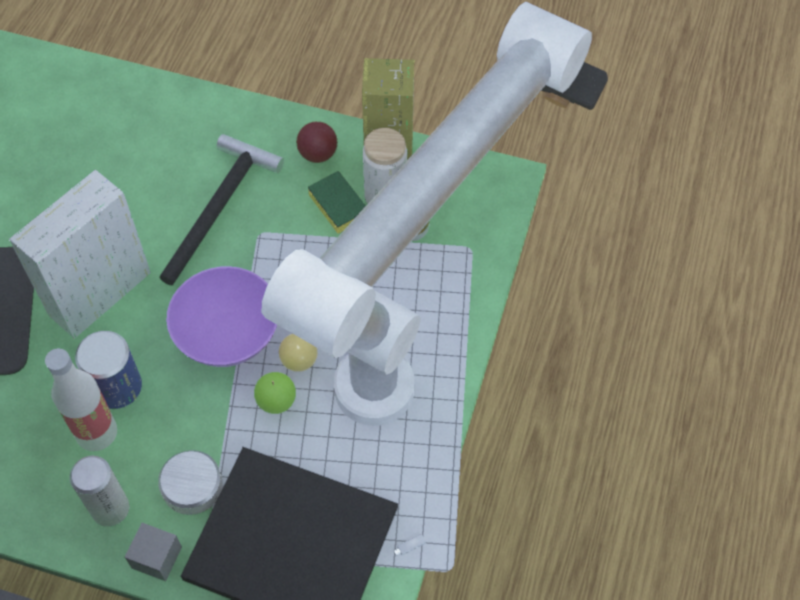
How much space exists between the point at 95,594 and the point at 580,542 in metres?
1.011

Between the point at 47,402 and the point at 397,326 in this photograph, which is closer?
the point at 397,326

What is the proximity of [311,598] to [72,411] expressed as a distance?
15.76 inches

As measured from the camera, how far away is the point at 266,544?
64.14 inches

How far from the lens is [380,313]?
151.0 cm

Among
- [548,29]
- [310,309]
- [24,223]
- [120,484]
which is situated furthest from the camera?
[24,223]

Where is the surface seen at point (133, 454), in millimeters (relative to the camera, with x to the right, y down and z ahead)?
(-378, 219, 1720)

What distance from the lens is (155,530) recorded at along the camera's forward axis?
161.2cm

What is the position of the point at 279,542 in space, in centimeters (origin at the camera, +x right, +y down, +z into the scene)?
(-16.2, 32.6, 163.1)

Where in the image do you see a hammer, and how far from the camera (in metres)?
(219, 200), 1.905 metres

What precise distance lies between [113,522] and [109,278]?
36.1 centimetres

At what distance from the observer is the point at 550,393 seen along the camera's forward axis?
8.920ft

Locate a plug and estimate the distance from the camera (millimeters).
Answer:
[410,545], 1645 millimeters

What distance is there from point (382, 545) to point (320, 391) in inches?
9.86

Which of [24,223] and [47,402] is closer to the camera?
[47,402]

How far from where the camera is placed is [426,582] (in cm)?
250.6

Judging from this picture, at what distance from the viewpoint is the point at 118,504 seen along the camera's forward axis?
162.6 centimetres

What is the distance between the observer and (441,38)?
10.601 ft

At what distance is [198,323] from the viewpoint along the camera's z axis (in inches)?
71.37
